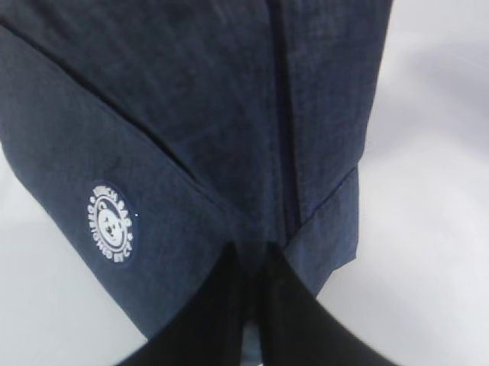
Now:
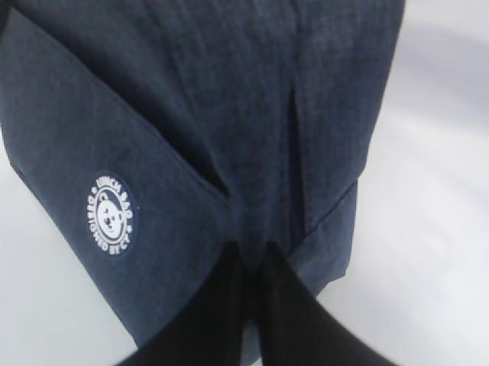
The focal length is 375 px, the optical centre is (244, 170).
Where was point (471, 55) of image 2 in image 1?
out of view
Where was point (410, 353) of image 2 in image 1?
out of view
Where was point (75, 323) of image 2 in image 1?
out of view
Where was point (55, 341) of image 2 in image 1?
out of view
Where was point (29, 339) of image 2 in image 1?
out of view
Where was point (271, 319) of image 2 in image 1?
on the gripper
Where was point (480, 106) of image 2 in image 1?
out of view
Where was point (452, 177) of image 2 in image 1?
out of view
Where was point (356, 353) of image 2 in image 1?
on the gripper
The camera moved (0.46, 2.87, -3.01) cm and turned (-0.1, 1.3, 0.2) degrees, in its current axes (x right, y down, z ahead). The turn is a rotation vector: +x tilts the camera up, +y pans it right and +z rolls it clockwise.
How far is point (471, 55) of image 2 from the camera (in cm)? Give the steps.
In image 1: out of view, so can't triangulate
Depth ≈ 38.0 cm
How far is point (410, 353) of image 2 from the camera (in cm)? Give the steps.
In image 1: out of view, so can't triangulate
Depth ≈ 20.9 cm
